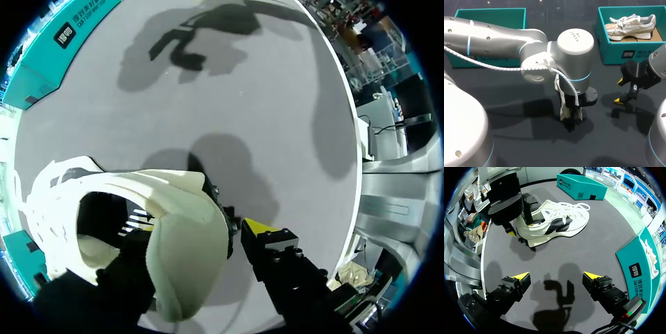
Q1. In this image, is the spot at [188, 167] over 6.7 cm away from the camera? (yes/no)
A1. yes

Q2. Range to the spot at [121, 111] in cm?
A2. Roughly 14.7 cm.

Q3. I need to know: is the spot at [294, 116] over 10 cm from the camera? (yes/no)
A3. yes

